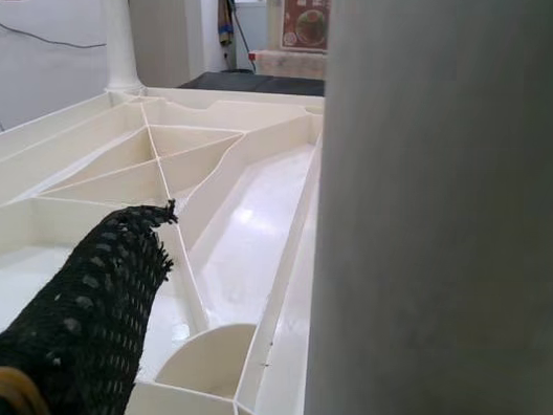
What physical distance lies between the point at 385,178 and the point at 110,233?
5.3cm

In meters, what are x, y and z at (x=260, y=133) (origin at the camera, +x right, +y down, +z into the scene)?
(-0.015, -0.065, 0.376)

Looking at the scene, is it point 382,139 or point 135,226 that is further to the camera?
point 135,226

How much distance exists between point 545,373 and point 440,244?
0.081ft

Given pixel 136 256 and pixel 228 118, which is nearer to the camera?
pixel 136 256

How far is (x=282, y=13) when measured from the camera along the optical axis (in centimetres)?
101.5

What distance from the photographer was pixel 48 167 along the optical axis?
0.347 metres

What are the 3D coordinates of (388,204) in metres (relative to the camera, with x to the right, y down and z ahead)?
(0.016, 0.000, 0.062)

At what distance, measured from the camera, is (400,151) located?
0.058m

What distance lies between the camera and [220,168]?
1.046 feet

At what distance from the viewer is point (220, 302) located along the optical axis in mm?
202

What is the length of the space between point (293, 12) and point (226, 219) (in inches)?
34.33

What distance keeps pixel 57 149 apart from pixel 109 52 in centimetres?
19.8

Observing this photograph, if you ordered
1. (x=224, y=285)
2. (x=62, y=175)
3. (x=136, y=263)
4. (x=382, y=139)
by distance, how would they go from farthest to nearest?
(x=62, y=175)
(x=224, y=285)
(x=136, y=263)
(x=382, y=139)

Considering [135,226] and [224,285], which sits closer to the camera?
[135,226]

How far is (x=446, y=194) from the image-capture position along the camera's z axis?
5.7 cm

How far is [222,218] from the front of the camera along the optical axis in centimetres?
27.8

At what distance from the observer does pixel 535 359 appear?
63 millimetres

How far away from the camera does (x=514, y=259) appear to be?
57 mm

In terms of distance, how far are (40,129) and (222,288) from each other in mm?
301

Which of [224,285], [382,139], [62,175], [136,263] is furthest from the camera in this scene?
[62,175]

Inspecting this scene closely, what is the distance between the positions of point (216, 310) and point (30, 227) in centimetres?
13.3

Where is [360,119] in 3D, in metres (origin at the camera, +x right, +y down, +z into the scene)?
(0.012, -0.013, 0.062)
